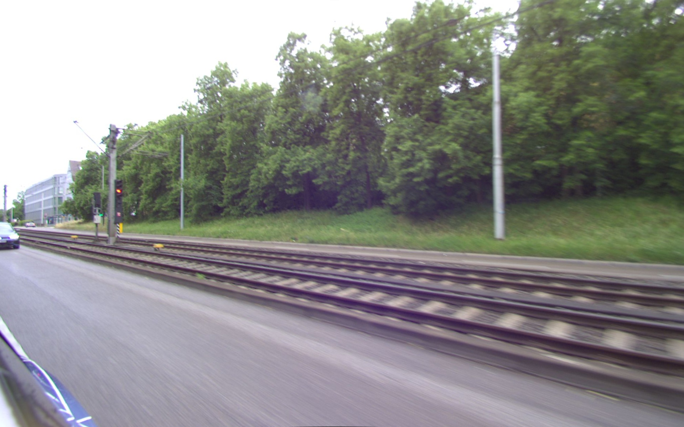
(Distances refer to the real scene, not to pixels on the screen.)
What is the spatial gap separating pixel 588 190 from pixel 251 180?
28.6 metres

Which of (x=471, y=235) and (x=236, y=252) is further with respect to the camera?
(x=471, y=235)

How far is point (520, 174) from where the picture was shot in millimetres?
18702

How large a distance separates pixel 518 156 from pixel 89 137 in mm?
24700

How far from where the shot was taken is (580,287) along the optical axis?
25.8ft

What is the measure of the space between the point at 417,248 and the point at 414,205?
3.66 m

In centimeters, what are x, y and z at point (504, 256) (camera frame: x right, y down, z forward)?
(771, 197, 1637)

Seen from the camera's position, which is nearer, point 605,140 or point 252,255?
point 252,255

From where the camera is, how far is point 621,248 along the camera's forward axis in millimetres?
14000

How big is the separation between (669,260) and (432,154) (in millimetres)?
11337

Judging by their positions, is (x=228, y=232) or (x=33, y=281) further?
(x=228, y=232)

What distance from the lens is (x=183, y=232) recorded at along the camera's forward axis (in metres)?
39.1

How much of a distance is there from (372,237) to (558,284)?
1414 cm

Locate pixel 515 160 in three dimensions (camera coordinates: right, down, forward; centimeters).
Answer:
(962, -274, 1915)

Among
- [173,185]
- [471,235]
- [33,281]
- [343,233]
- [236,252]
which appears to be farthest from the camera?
[173,185]

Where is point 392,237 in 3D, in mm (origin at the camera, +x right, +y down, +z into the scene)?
(3292, 1440, 20945)

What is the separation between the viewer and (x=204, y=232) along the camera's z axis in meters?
35.8

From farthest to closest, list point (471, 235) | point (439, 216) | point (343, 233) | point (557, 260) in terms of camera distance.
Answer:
point (343, 233) → point (439, 216) → point (471, 235) → point (557, 260)

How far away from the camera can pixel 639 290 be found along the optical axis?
7.35 metres

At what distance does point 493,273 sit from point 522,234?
1036cm

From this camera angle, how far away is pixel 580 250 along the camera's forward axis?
14.9 meters

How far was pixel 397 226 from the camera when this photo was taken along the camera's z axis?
2372 centimetres

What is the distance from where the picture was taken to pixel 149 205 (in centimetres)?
4985
